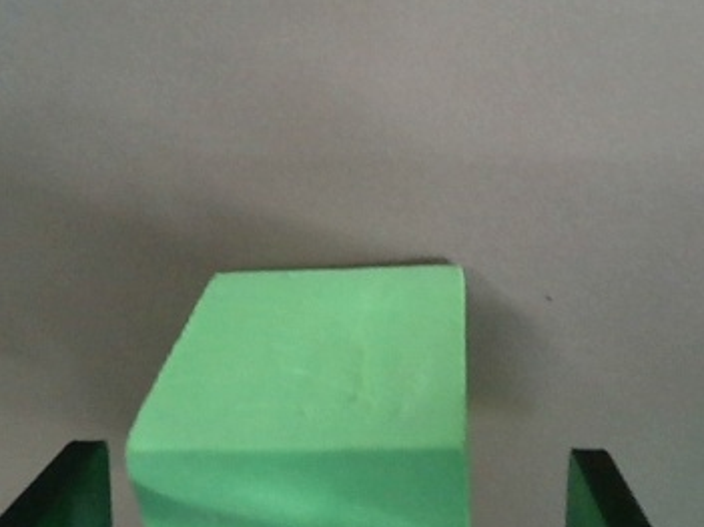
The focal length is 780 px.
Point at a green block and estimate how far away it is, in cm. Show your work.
Position in the image: (299, 433)
Edge pixels: (131, 472), (466, 464)
Apparent size = sqrt((466 - 131)^2 + (472 - 464)^2) = 335 px
Actual size: about 5.5 cm
Depth = focal length * actual size / apparent size = 780 * 5.5 / 335 = 12.8 cm
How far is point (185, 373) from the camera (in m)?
0.146
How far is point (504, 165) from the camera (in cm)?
17.8
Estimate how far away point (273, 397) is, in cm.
13.8
